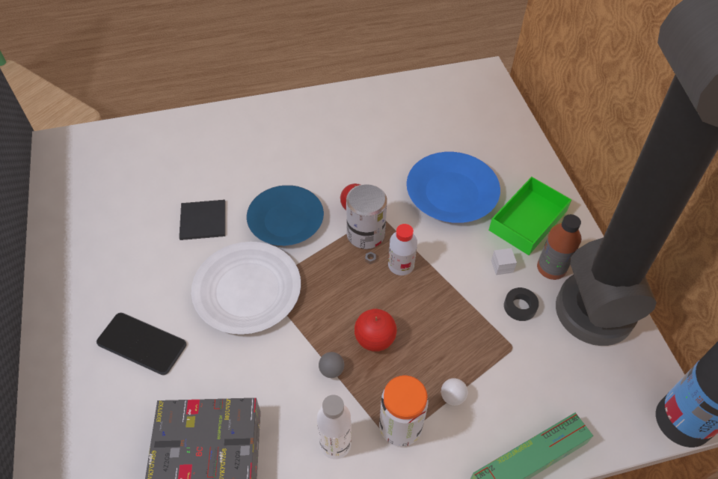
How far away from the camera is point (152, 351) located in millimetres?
1119

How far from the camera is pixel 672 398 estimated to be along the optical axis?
101.3 cm

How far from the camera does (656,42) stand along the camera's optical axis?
1.092 metres

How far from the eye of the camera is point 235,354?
44.32 inches

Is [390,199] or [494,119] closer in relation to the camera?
[390,199]

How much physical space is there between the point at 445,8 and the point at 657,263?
74.70 inches

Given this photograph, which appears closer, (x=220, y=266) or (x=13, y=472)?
(x=13, y=472)

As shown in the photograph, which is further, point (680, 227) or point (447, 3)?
point (447, 3)

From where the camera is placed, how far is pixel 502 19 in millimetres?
2756

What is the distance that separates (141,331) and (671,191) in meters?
0.861

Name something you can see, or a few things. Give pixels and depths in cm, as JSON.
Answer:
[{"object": "ball", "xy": [331, 364], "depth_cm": 106.9}, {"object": "plate", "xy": [245, 287], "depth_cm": 119.8}]

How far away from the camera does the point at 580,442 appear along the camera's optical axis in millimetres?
1004

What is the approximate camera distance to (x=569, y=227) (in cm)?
111.4

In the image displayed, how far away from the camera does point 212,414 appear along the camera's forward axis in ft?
3.283

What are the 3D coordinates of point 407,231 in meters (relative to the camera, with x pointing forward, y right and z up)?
(1.148, 0.084, 0.014)

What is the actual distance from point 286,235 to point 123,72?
5.296 ft

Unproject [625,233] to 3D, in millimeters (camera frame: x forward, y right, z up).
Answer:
(946, 383, 9)

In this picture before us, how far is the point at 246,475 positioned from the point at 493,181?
0.741 meters
